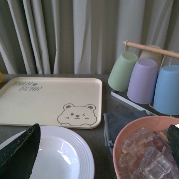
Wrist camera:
the plate at column 61, row 159 relative to the jaws, all three axes please
Give it in millimetres. No need to be exact. Number only. Count left and up and forward as positive.
Answer:
(74, -218, 139)
